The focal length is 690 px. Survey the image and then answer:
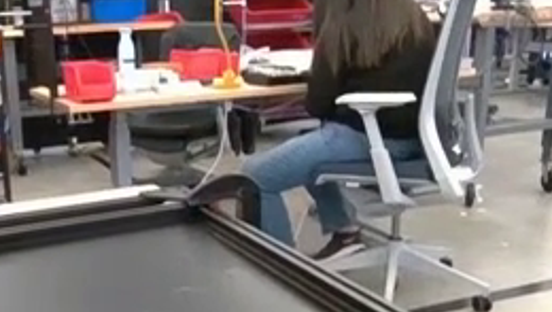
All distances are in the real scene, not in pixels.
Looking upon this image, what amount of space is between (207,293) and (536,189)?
11.594 feet

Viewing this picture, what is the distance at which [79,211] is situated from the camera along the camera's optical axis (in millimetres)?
792

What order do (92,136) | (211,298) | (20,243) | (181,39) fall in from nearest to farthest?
(211,298), (20,243), (181,39), (92,136)

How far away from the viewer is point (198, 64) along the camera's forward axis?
2859 millimetres

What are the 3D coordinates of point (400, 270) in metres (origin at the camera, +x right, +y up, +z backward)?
(0.452, -0.440, -2.736)

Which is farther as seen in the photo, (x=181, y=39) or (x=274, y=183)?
(x=181, y=39)

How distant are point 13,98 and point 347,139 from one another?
1249mm

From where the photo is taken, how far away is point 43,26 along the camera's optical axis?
100.90 inches

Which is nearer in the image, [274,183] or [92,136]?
[274,183]

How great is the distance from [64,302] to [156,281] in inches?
3.62

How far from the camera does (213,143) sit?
3.60 meters

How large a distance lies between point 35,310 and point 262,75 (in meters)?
2.37

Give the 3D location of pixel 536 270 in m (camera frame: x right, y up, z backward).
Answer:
(0.946, -0.441, -2.808)

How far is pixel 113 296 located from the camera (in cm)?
59.4

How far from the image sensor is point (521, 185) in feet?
12.99

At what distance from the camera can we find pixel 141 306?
572 mm

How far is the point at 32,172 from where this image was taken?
344.8cm

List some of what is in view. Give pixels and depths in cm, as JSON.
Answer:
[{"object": "person", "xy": [345, 79], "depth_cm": 230.3}]
